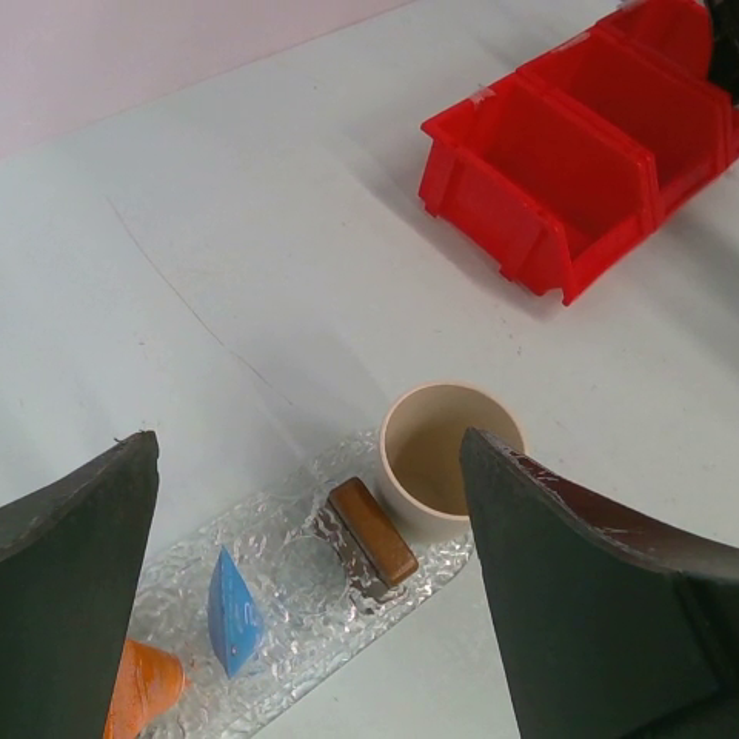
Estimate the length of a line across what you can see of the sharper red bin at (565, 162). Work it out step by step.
True size ~ 25.9 cm
Edge pixels: (465, 232), (713, 86)
Apparent size = sqrt((713 - 465)**2 + (232 - 86)**2) = 288 px
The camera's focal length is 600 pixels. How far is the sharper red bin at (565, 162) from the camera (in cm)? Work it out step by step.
Distance = focal length * true size / apparent size = 600 * 25.9 / 288 = 54.0 cm
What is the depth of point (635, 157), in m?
0.477
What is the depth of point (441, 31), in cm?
68.3
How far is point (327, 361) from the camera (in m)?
0.459
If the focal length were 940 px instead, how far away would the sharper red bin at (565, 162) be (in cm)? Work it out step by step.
Distance = focal length * true size / apparent size = 940 * 25.9 / 288 = 84.5 cm
